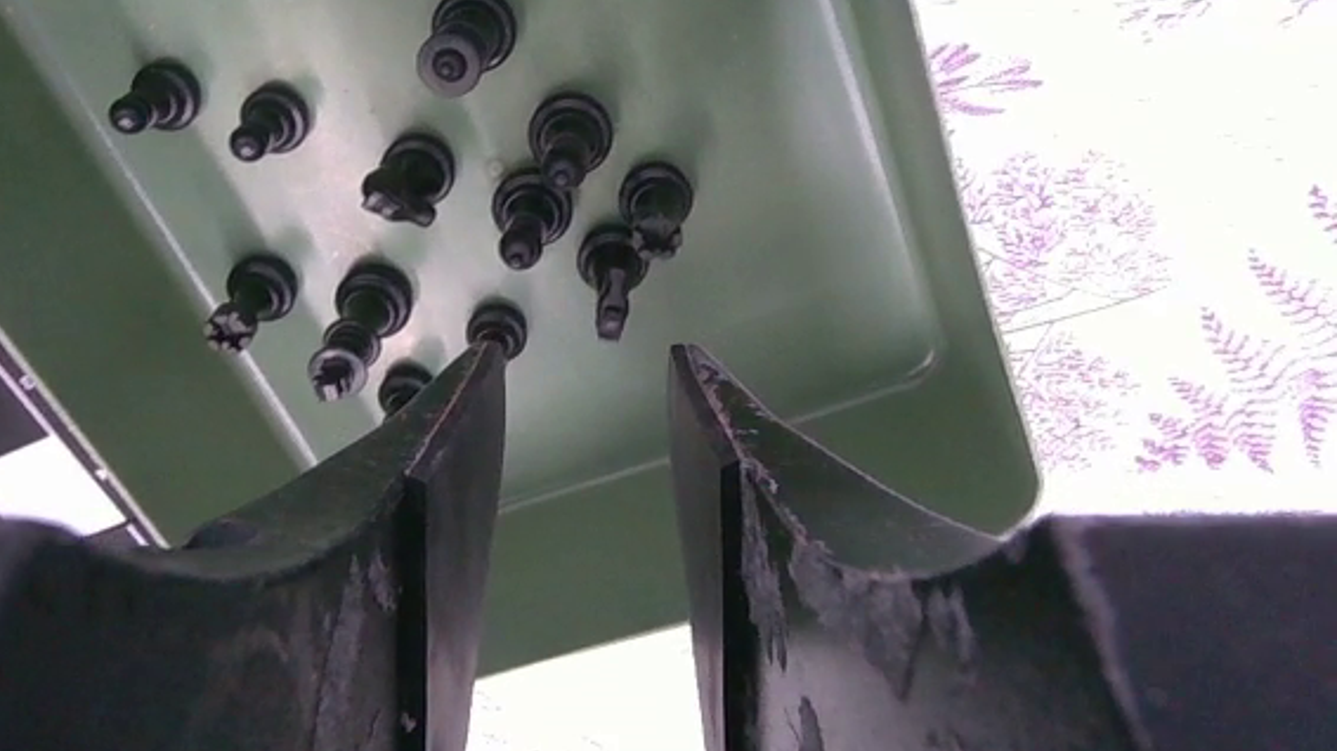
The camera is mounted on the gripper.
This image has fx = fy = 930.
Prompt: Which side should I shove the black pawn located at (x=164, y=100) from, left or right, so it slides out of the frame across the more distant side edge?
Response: Left

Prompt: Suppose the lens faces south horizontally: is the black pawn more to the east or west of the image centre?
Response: East

